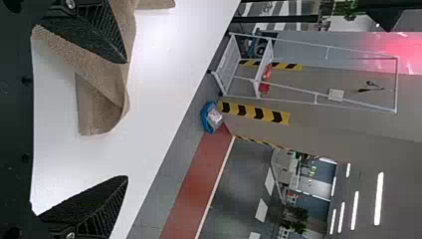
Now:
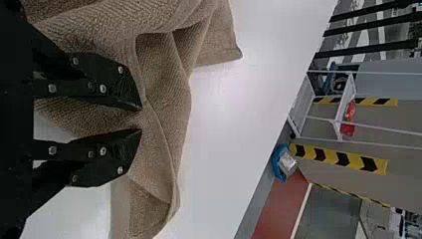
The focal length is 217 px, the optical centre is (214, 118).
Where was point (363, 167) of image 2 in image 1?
[273, 119]
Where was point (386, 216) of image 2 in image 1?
[288, 161]
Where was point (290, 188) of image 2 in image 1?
[216, 140]
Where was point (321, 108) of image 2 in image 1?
[245, 69]
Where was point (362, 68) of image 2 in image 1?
[280, 36]
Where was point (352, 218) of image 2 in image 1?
[265, 165]
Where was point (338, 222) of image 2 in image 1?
[254, 168]
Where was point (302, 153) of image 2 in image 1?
[227, 110]
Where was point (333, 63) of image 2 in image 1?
[258, 29]
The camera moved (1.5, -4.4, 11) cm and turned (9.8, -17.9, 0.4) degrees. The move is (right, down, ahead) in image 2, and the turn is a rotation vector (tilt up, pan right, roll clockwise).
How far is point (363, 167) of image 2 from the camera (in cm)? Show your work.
In image 1: (273, 119)
Lens distortion: small
Without the rotation = (273, 119) rotated by (-9.8, 17.9, -0.4) degrees = (358, 159)
Shift in y = 159 - 167 = -8 px, too small to triangulate
Depth by eye ≈ 174.5 cm
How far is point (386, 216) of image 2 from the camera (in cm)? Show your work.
In image 1: (288, 161)
Lens distortion: small
Without the rotation = (288, 161) rotated by (-9.8, 17.9, -0.4) degrees = (384, 213)
Shift in y = 213 - 216 = -3 px, too small to triangulate
Depth by eye ≈ 534.2 cm
